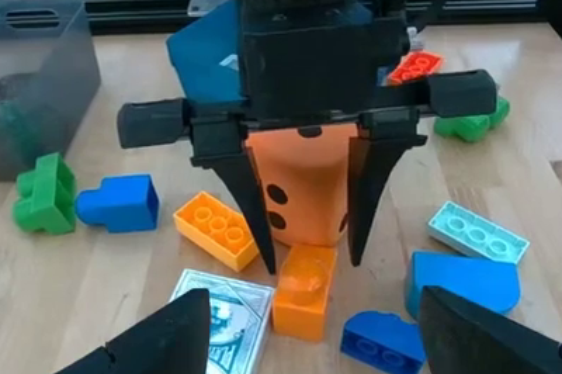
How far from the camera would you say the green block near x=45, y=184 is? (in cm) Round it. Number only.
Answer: 35
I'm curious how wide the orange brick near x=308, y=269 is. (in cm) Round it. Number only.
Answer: 3
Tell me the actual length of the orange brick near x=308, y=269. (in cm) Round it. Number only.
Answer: 6
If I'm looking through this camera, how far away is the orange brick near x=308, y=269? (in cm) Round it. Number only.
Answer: 28
